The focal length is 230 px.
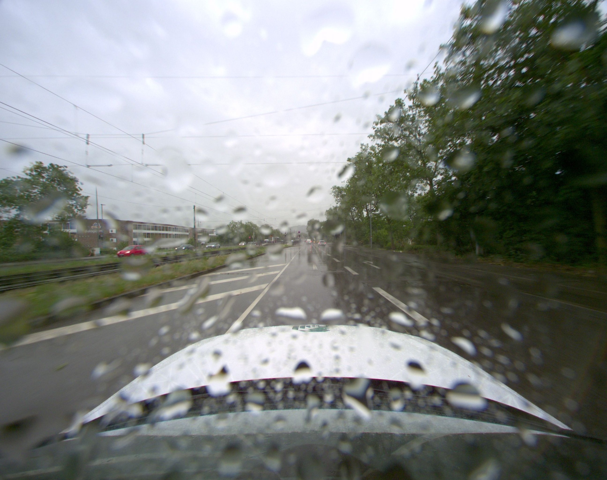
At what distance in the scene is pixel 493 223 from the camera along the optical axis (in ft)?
37.9

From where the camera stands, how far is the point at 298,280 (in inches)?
330

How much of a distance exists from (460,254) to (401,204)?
12420mm

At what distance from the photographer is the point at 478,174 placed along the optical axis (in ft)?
30.0

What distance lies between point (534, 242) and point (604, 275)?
9.09 ft

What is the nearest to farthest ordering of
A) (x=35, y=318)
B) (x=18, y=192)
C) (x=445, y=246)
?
1. (x=35, y=318)
2. (x=445, y=246)
3. (x=18, y=192)

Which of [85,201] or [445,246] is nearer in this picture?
[445,246]

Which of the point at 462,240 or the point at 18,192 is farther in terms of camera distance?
the point at 18,192

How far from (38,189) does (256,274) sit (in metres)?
31.5

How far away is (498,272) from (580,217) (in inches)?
136

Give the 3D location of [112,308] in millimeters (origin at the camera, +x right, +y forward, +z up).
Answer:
(-4565, 5307, -1612)

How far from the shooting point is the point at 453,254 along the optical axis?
15.0m

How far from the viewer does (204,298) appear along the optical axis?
604 cm

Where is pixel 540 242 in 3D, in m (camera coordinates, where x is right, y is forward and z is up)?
(9.74, 9.51, -0.16)

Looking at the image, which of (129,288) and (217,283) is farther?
(217,283)

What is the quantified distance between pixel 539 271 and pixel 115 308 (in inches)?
542

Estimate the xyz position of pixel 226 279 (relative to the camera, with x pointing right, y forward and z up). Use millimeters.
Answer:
(-3169, 8889, -1593)

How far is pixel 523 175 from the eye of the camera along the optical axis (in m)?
9.33

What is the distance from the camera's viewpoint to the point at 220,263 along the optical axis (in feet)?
42.3

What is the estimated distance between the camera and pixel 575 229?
26.7 feet

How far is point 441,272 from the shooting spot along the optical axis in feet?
32.1

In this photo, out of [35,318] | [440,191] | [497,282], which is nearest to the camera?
[35,318]

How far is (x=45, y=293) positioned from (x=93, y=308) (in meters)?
1.74
